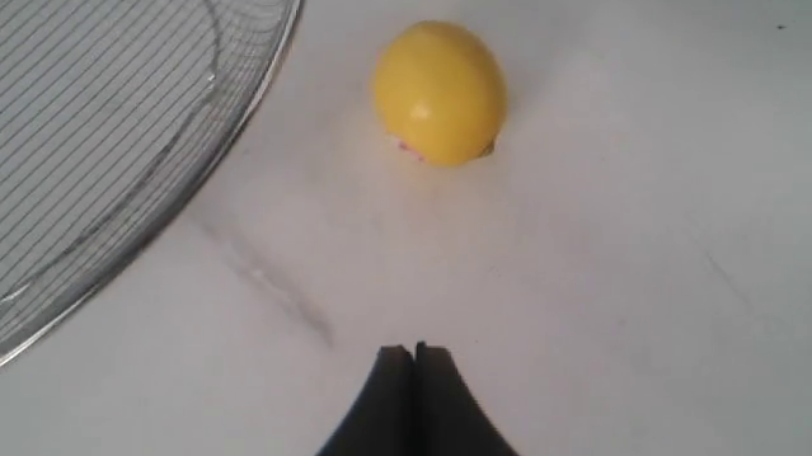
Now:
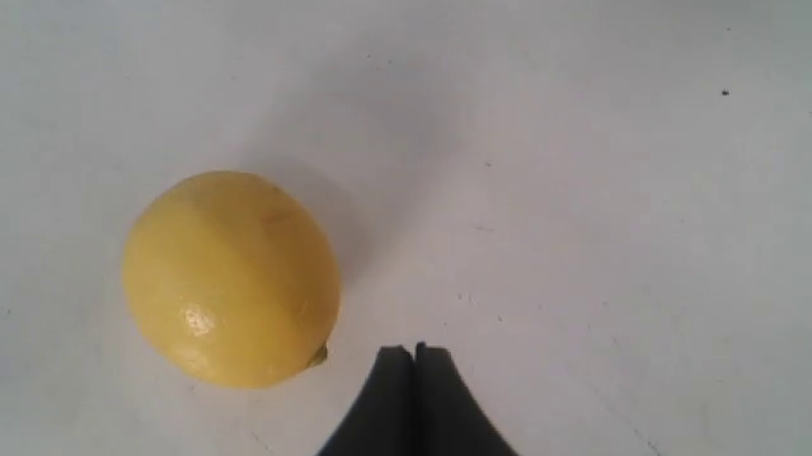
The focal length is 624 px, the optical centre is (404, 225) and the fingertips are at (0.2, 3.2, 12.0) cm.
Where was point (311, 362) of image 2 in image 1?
[483, 152]
